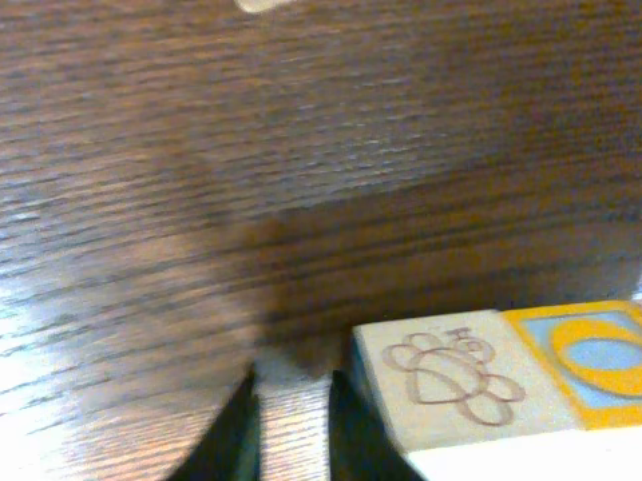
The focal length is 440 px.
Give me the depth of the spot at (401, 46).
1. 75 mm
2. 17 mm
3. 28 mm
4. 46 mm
1.
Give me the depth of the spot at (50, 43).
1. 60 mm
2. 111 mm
1.
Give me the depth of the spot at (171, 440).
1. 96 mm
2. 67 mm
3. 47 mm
1.
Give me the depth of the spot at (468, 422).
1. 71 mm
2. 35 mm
1.
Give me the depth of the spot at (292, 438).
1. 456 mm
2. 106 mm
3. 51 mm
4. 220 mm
2.
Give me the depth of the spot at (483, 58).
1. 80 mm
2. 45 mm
1.
